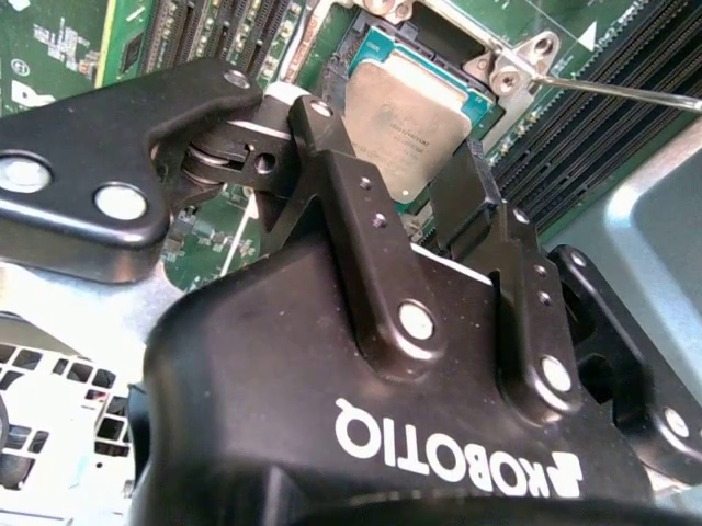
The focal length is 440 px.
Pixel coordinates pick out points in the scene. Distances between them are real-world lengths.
The distance from pixel 307,133 to pixel 44,406 is 0.22 meters.
From the viewpoint of this photo, pixel 44,406 is 0.22 meters away.
The camera depth at pixel 352,48 is 0.13 meters.
Pixel 59,365 lies at roughly 0.24 meters from the camera.
Looking through the camera, pixel 689,220 is about 0.14 meters away.
Measured point to point, pixel 654,458 and pixel 352,48 are 0.12 meters apart.
Along the camera's viewing axis, pixel 595,386 is 0.09 meters out.
